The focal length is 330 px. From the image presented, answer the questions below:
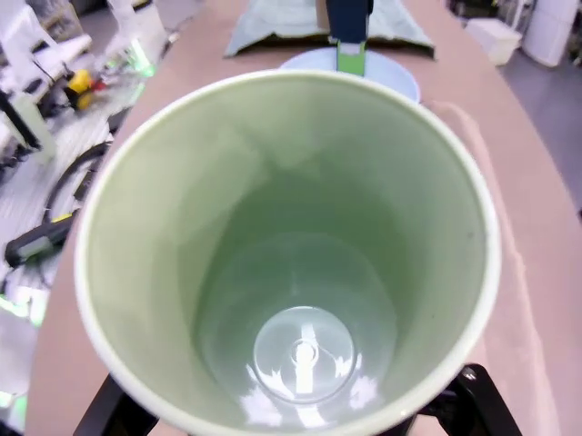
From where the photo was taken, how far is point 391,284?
0.131 m

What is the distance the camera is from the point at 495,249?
6.5cm

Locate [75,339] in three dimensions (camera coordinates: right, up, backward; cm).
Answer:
(-20.4, -10.6, -24.7)

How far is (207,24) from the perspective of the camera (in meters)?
0.582

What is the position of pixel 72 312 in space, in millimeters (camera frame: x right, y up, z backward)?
(-217, -85, -261)

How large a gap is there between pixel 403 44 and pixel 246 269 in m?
0.519

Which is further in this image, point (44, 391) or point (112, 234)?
point (44, 391)

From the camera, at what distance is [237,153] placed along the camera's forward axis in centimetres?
11.1

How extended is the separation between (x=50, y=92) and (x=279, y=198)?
923 mm

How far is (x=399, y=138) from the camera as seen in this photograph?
0.310ft

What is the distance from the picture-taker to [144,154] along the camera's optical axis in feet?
0.296

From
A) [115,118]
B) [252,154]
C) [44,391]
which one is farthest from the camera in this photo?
[115,118]

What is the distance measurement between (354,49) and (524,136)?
0.300 meters

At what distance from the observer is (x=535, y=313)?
23.6 cm

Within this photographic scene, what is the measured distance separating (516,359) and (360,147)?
0.220m

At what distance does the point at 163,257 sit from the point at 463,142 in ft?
1.075

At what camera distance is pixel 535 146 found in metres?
0.349

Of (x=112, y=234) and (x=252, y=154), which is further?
(x=252, y=154)

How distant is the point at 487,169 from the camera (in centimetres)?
32.8

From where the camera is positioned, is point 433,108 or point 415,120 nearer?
point 415,120

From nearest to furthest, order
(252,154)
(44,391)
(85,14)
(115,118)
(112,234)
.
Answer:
(112,234) → (252,154) → (44,391) → (115,118) → (85,14)

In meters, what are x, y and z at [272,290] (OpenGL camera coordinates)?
(-0.012, -0.032, -0.162)

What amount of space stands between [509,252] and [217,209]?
24.7 cm
